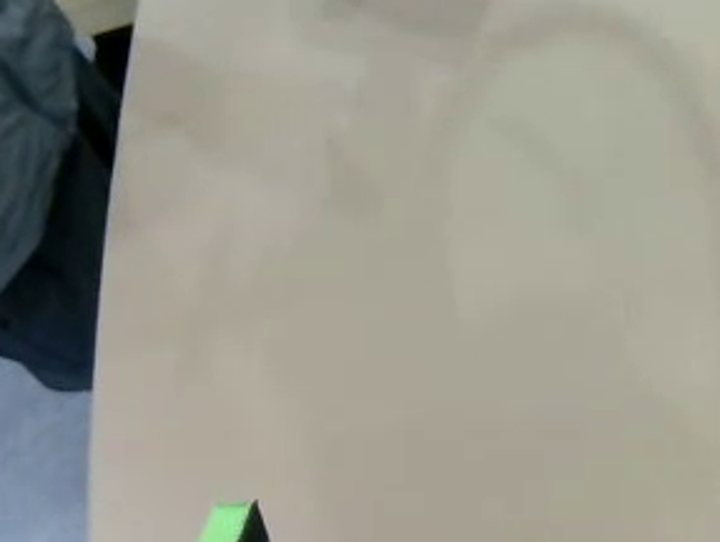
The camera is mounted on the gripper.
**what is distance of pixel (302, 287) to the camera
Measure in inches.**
Approximately 22 in.

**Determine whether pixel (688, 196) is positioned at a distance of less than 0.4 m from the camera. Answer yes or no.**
No.

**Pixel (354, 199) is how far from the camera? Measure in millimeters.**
Approximately 570 mm.

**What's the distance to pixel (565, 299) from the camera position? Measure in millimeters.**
Approximately 511 mm.

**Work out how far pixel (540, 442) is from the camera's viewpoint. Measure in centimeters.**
Approximately 49 cm.

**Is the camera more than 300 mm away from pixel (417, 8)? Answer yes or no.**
Yes.

